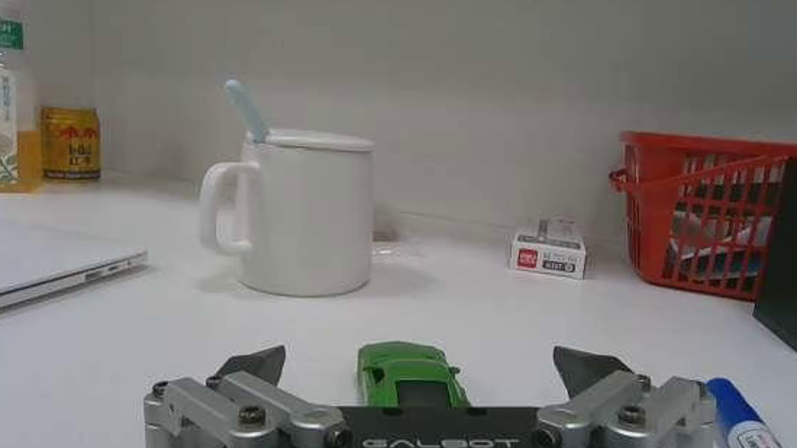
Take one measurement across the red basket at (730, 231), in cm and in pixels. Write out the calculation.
Actual span ~ 11.5 cm
Opposite edges: (726, 294), (738, 141)
Apparent span = sqrt((738 - 726)**2 + (294 - 141)**2) = 153 px
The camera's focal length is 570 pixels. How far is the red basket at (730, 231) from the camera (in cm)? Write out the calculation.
Depth = focal length * actual span / apparent span = 570 * 11.5 / 153 = 42.8 cm
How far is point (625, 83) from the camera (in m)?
0.570
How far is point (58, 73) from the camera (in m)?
0.749
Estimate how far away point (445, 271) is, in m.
0.434
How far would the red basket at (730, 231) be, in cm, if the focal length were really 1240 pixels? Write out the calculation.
Depth = focal length * actual span / apparent span = 1240 * 11.5 / 153 = 93.2 cm
